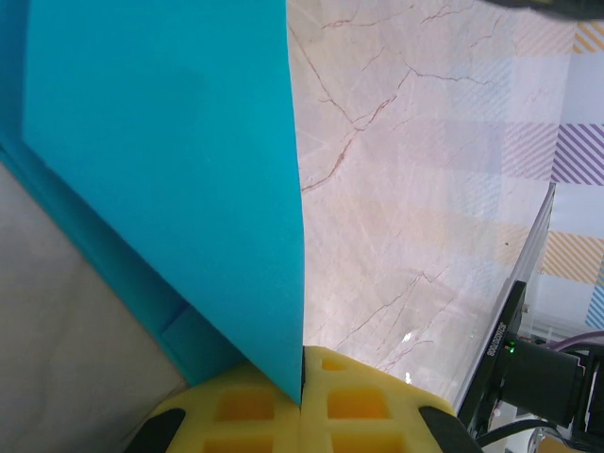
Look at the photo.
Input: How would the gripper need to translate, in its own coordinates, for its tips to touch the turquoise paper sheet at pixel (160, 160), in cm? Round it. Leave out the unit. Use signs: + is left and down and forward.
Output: (2, -6, -1)
